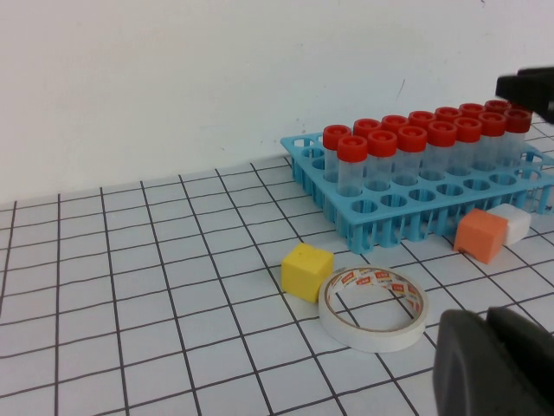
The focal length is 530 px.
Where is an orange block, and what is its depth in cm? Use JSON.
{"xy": [481, 231], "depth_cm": 50.6}
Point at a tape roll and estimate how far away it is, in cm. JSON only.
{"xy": [366, 340], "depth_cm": 41.9}
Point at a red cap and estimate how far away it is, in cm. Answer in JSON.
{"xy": [335, 132], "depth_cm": 53.9}
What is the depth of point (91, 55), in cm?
56.6
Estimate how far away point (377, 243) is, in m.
0.55
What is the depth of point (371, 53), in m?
0.68
